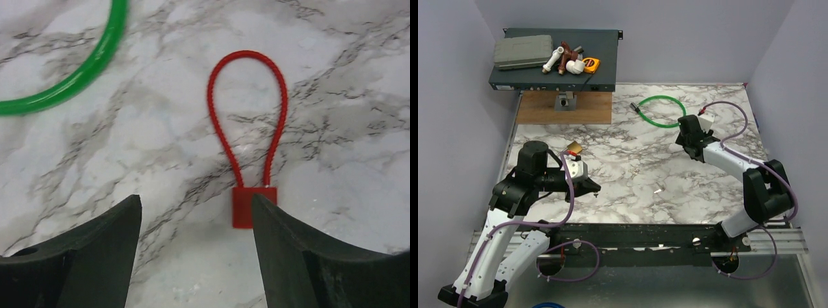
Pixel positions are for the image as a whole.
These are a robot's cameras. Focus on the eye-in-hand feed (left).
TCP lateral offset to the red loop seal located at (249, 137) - right 4.1cm
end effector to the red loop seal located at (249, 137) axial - 7.5cm
